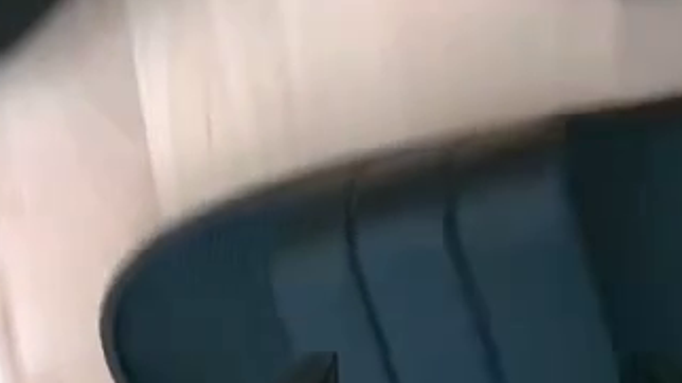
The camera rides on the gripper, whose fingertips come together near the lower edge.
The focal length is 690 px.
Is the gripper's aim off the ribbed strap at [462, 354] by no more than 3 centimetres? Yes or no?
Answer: yes
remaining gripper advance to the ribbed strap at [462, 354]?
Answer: 0.038 metres
